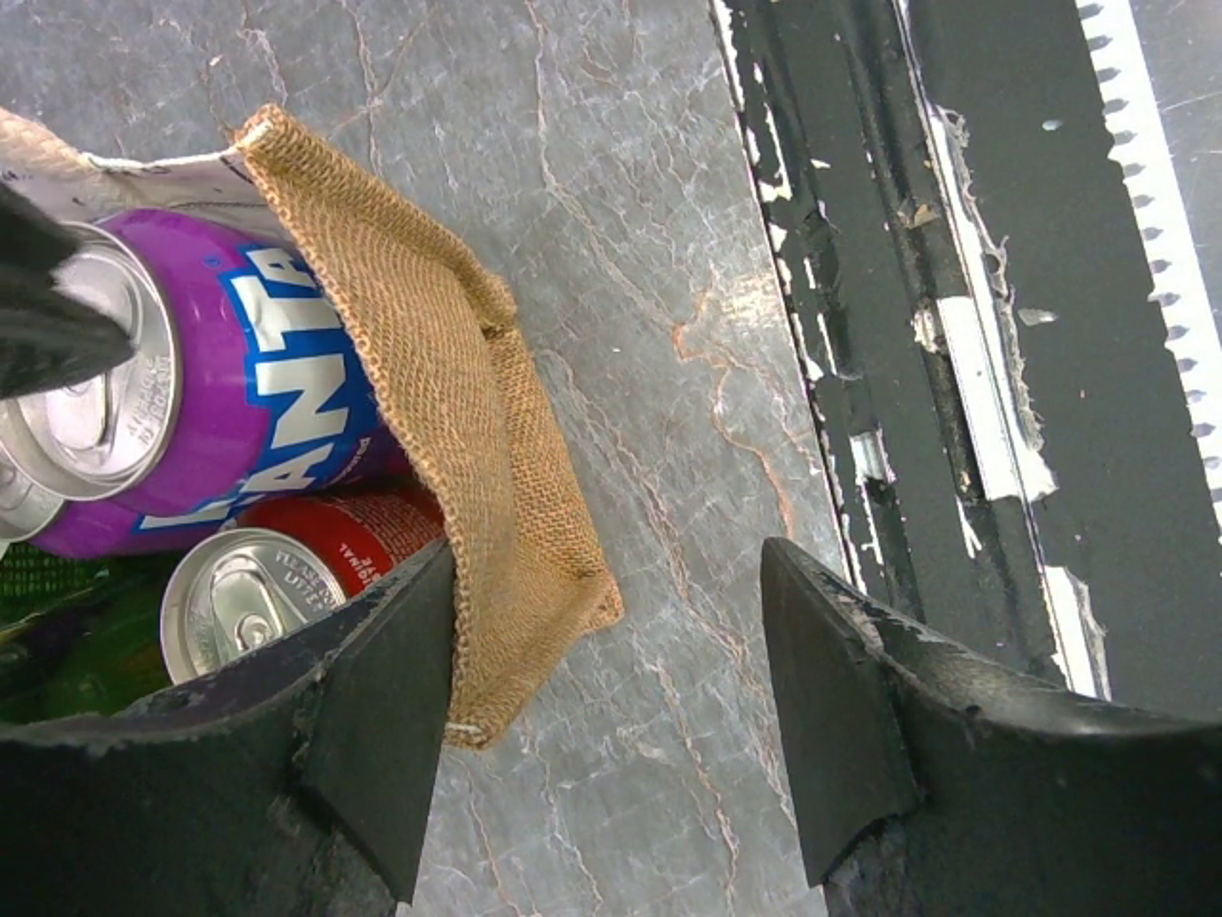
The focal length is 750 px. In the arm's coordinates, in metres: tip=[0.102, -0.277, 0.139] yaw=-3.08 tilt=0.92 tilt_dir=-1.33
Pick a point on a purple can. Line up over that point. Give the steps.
Purple can: at (239, 405)
Going straight down, the gripper lands at: (695, 515)
Gap right in the image ≈ -0.070 m
Gap up in the image ≈ 0.030 m
Image right, in the arm's axes = (cos(yaw), sin(yaw)) = (cos(-3.08), sin(-3.08)) = (-0.998, -0.062)
Image up, in the arm's axes = (-sin(yaw), cos(yaw)) = (0.062, -0.998)
Move = gap right × image right + gap up × image up = -0.070 × (-0.998, -0.062) + 0.030 × (0.062, -0.998) = (0.072, -0.026) m
Target = tip + move = (0.102, -0.277) + (0.072, -0.026) = (0.174, -0.303) m
Length of the move = √(0.072² + (-0.026)²) = 0.077 m
Lined up before moving (within 0.02 m)? 0.077 ≥ 0.02, so no
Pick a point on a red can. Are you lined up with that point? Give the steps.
Red can: at (358, 533)
Going straight down, the gripper lands at: (695, 515)
Gap right in the image ≈ -0.070 m
Gap up in the image ≈ 0.001 m
Image right, in the arm's axes = (cos(yaw), sin(yaw)) = (cos(-3.08), sin(-3.08)) = (-0.998, -0.062)
Image up, in the arm's axes = (-sin(yaw), cos(yaw)) = (0.062, -0.998)
Move = gap right × image right + gap up × image up = -0.070 × (-0.998, -0.062) + 0.001 × (0.062, -0.998) = (0.070, 0.003) m
Target = tip + move = (0.102, -0.277) + (0.070, 0.003) = (0.172, -0.274) m
Length of the move = √(0.070² + 0.003²) = 0.070 m
Lined up (within 0.02 m)? 0.070 ≥ 0.02, so no
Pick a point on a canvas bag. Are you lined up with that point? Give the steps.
Canvas bag: at (430, 319)
Going straight down, the gripper lands at: (695, 515)
Gap right in the image ≈ -0.043 m
Gap up in the image ≈ 0.051 m
Image right, in the arm's axes = (cos(yaw), sin(yaw)) = (cos(-3.08), sin(-3.08)) = (-0.998, -0.062)
Image up, in the arm's axes = (-sin(yaw), cos(yaw)) = (0.062, -0.998)
Move = gap right × image right + gap up × image up = -0.043 × (-0.998, -0.062) + 0.051 × (0.062, -0.998) = (0.046, -0.048) m
Target = tip + move = (0.102, -0.277) + (0.046, -0.048) = (0.148, -0.325) m
Length of the move = √(0.046² + (-0.048)²) = 0.066 m
Lined up (within 0.02 m)? 0.066 ≥ 0.02, so no
